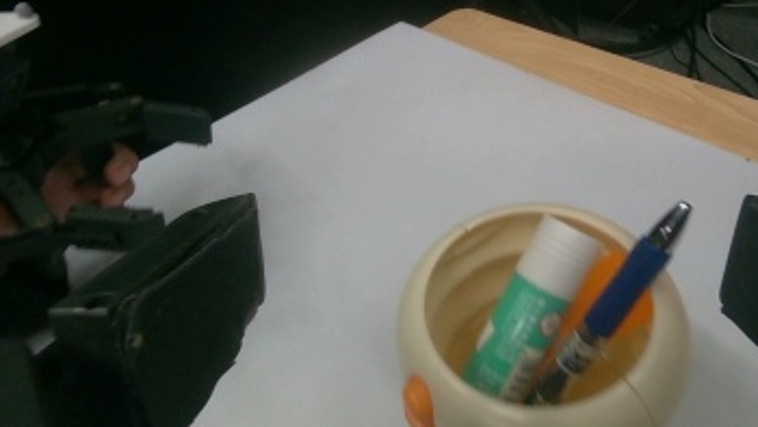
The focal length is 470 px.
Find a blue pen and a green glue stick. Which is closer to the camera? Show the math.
Blue pen: at (648, 256), depth ≈ 15.1 cm
Green glue stick: at (559, 256), depth ≈ 17.4 cm
Compare the depths: 15.1 < 17.4
Closer: blue pen
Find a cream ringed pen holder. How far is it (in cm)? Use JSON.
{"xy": [613, 410], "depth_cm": 13.4}
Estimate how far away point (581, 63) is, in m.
0.473
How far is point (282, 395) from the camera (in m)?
0.256
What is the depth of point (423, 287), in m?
0.173
